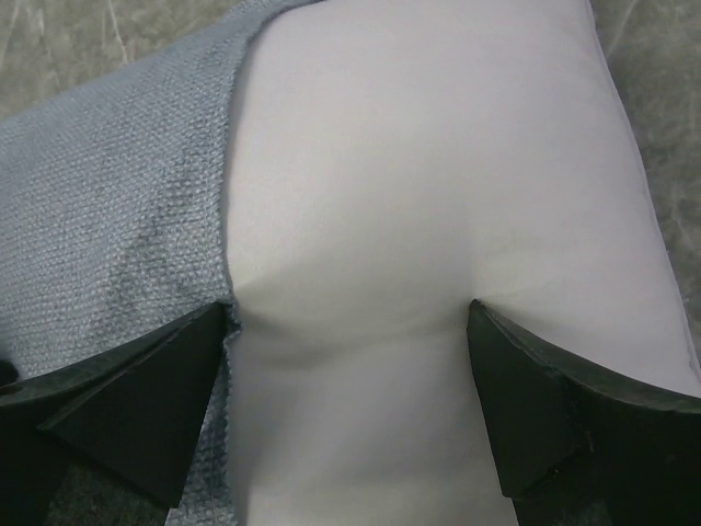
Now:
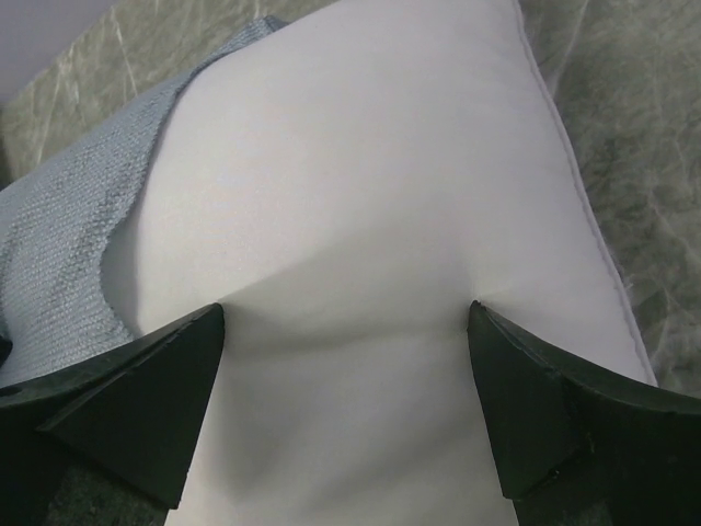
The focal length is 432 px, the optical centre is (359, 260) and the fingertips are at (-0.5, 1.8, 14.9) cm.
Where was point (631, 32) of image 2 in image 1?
[674, 41]
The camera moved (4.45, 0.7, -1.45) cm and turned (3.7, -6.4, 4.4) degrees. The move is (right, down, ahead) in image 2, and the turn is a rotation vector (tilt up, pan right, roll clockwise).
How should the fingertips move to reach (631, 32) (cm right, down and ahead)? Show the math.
Same point in image 1: (674, 41)
Lens distortion: small
Corrected for the turn = (674, 41) rotated by (-3.7, 6.4, -4.4) degrees = (724, 31)
Parallax in x = 724 - 631 = 93 px
Pixels from centre = 724 - 359 = 365 px
Depth = (focal length · move right - pixels from centre · move ahead) / parallax = (432 · 4.45 - 365 · (-1.45)) / 93 = (1922.4 - (-529.25)) / 93 = 2451.65 / 93 = 26.4 cm
Right of the camera ≈ 16.9 cm
Down from the camera ≈ -14.2 cm
From the fingertips = (right, down, depth) - fingertips = (16.9, -14.2, 26.4) - (-0.5, 1.8, 14.9) = (17.4, -16.0, 11.5) cm
Between the fingers? no
